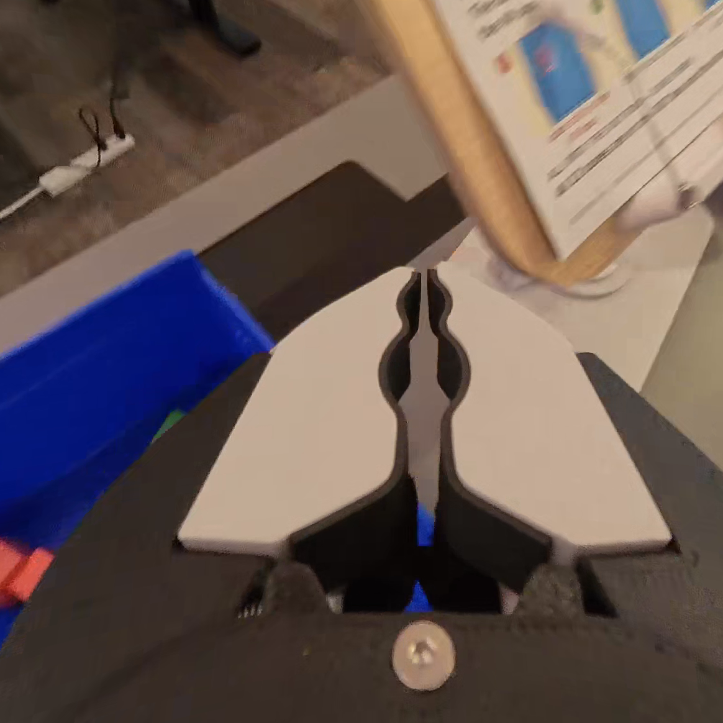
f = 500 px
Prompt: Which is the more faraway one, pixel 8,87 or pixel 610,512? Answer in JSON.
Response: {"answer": "pixel 8,87"}

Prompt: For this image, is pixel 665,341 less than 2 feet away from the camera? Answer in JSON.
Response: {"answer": true}

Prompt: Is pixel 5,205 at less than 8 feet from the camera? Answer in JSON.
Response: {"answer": true}

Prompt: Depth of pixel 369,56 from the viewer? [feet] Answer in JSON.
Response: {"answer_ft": 5.4}

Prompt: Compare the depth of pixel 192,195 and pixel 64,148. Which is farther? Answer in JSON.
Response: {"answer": "pixel 64,148"}

